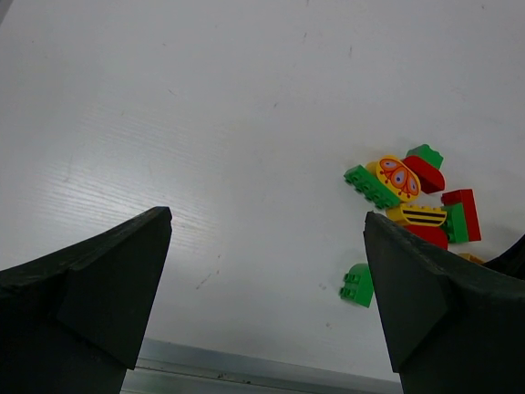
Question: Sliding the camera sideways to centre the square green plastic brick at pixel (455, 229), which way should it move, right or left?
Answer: Right

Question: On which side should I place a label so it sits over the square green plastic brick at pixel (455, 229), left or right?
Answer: Right

